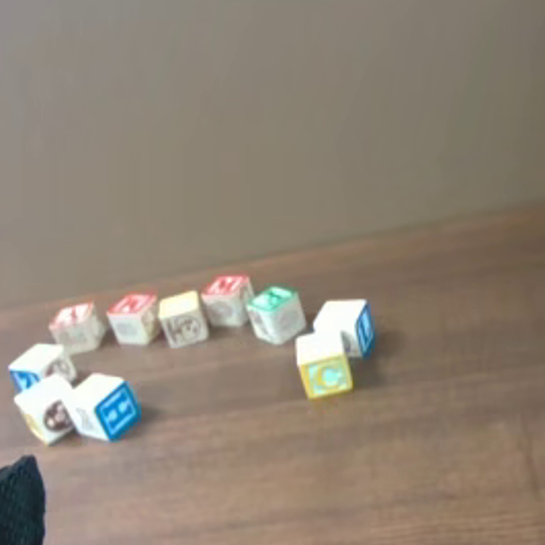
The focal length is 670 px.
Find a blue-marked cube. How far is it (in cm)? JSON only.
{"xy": [345, 312], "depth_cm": 46.0}
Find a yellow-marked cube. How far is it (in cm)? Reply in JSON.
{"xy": [322, 361], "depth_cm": 41.9}
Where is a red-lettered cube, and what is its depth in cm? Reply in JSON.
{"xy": [228, 296], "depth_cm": 52.5}
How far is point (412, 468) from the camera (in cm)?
35.5
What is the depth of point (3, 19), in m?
0.543
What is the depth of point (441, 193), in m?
0.620
